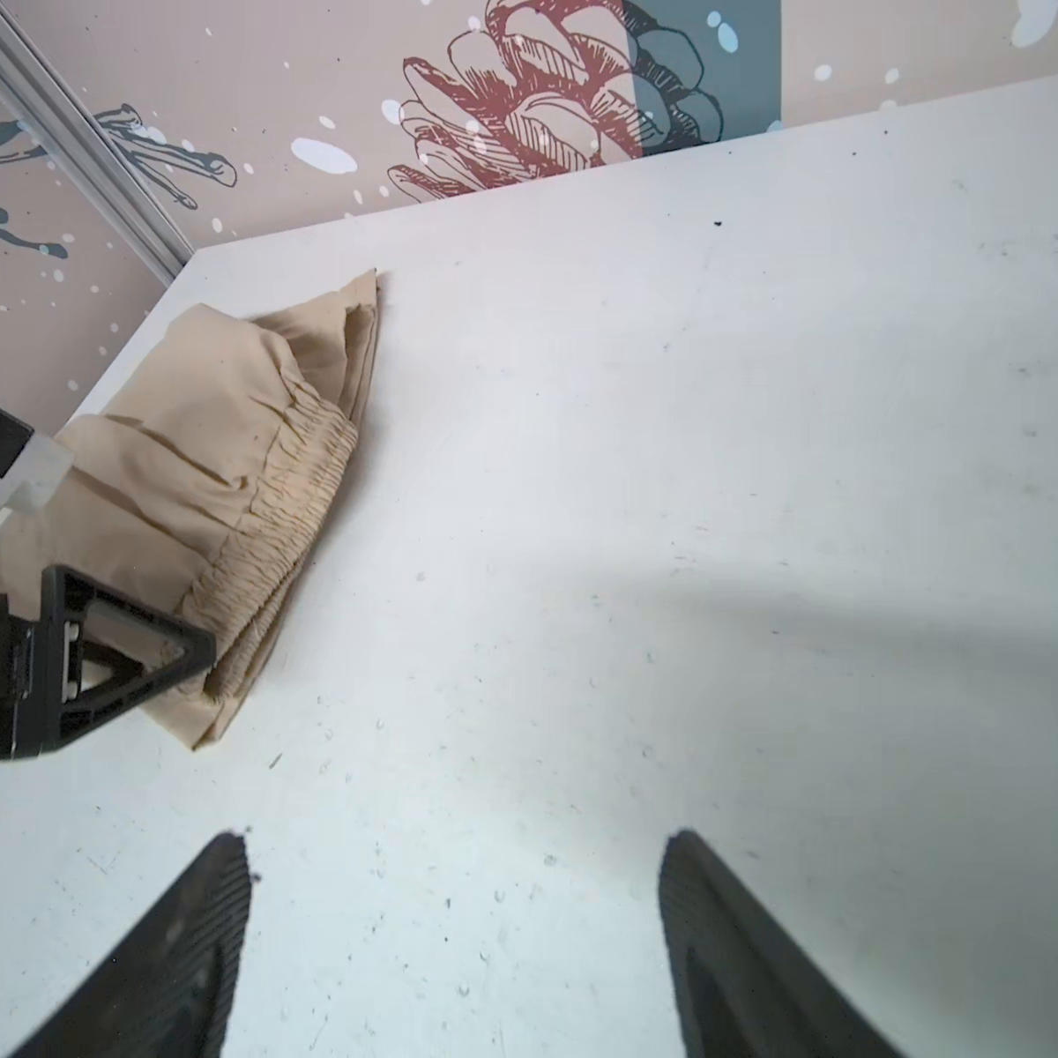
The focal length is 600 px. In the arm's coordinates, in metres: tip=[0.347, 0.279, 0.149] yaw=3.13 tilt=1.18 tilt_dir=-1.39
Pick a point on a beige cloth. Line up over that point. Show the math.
Beige cloth: at (185, 512)
Where the gripper would land: (625, 936)
Gap right in the picture ≈ -0.207 m
Gap up in the picture ≈ 0.199 m
Picture right, in the arm's axes = (cos(yaw), sin(yaw)) = (cos(3.13), sin(3.13)) = (-1.000, 0.012)
Picture up, in the arm's axes = (-sin(yaw), cos(yaw)) = (-0.012, -1.000)
Move = gap right * picture right + gap up * picture up = -0.207 * (-1.000, 0.012) + 0.199 * (-0.012, -1.000) = (0.205, -0.201) m
Target = tip + move = (0.347, 0.279) + (0.205, -0.201) = (0.552, 0.078) m
Distance to move = sqrt(0.205^2 + (-0.201)^2) = 0.287 m
Lined up to begin with (within 0.02 m)? 0.287 >= 0.02, so no
